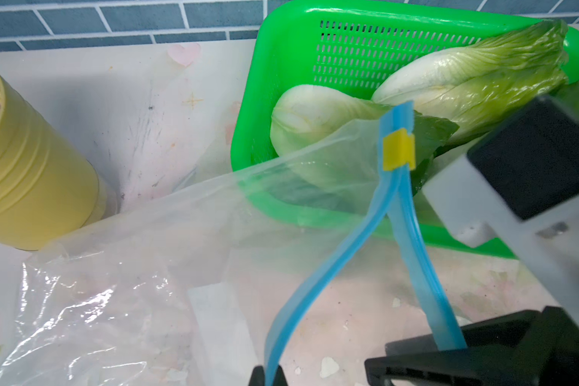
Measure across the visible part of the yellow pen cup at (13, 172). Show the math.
Real size ≈ 12.8 cm
Edge pixels: (13, 89), (13, 246)
Size in the image = 246 - 89 = 157 px
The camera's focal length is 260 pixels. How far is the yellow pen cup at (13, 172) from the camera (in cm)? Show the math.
Distance from the camera = focal length * real size / size in the image = 260 * 12.8 / 157 = 21.2 cm
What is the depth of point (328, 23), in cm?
30.6
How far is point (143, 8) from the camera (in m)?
0.374
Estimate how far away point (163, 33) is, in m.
0.408
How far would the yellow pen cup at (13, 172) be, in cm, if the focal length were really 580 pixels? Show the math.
Distance from the camera = focal length * real size / size in the image = 580 * 12.8 / 157 = 47.3 cm
